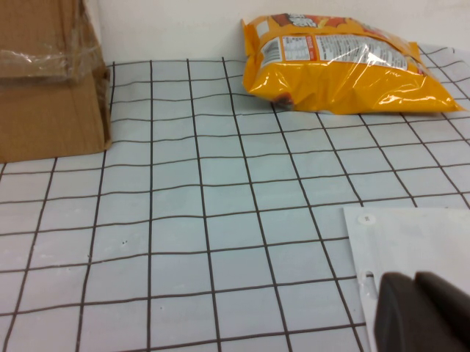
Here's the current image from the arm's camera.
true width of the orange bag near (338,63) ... 13 cm.
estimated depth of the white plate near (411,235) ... 40 cm.
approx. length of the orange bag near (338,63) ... 22 cm.
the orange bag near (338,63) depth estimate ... 51 cm.
